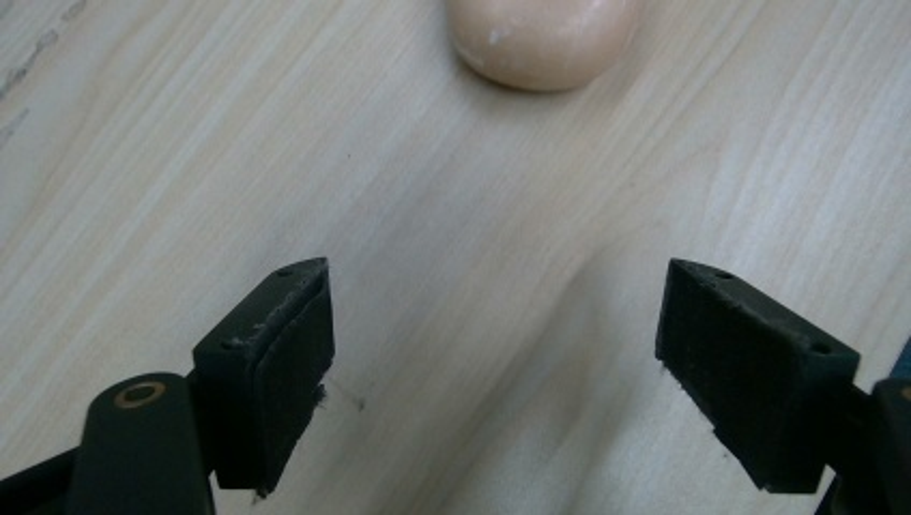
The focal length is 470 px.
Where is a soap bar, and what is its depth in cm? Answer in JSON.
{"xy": [540, 46], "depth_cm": 12.0}
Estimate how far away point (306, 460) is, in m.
0.130
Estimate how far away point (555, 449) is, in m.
0.127
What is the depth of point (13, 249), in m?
0.145
